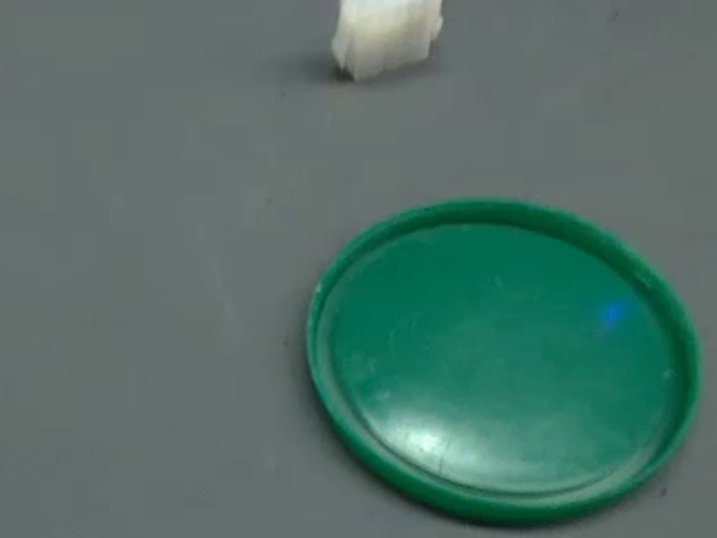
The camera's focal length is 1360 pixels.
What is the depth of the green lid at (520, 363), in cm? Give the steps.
True size ≈ 8.5 cm
Edges: (308, 363), (700, 363)
Size in the image = 700 - 308 = 392 px
Depth = focal length · true size / size in the image = 1360 · 8.5 / 392 = 29.5 cm
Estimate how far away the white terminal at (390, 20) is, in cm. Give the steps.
True size ≈ 3.0 cm
Edges: (332, 38), (441, 6)
Size in the image = √((441 - 332)² + (38 - 6)²) = 114 px
Depth = focal length · true size / size in the image = 1360 · 3.0 / 114 = 35.8 cm
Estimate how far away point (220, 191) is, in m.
0.343
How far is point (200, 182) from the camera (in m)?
0.345
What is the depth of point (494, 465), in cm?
28.7
